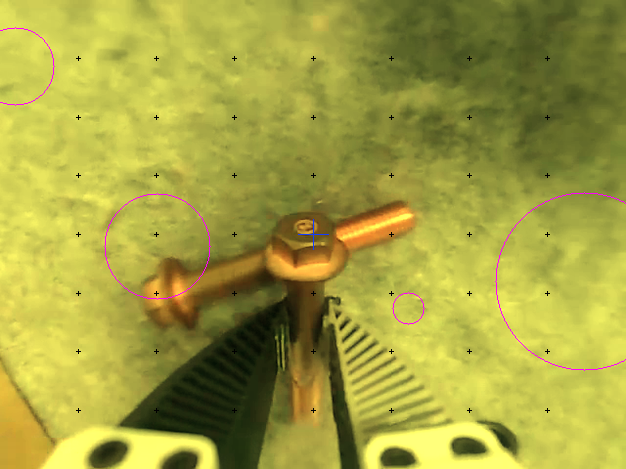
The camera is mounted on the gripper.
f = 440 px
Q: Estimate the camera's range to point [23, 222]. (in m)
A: 0.127 m.
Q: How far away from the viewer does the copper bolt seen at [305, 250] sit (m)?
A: 0.095 m.
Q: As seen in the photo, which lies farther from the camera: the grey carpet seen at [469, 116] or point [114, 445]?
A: The grey carpet seen at [469, 116].
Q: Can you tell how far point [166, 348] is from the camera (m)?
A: 0.143 m.
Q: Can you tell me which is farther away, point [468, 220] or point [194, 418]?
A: Point [468, 220].
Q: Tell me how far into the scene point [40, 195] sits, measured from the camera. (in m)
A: 0.123 m.
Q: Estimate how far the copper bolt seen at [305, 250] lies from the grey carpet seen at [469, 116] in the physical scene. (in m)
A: 0.052 m.
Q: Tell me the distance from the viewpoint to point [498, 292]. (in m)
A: 0.128 m.
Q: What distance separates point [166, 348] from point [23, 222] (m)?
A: 0.056 m.
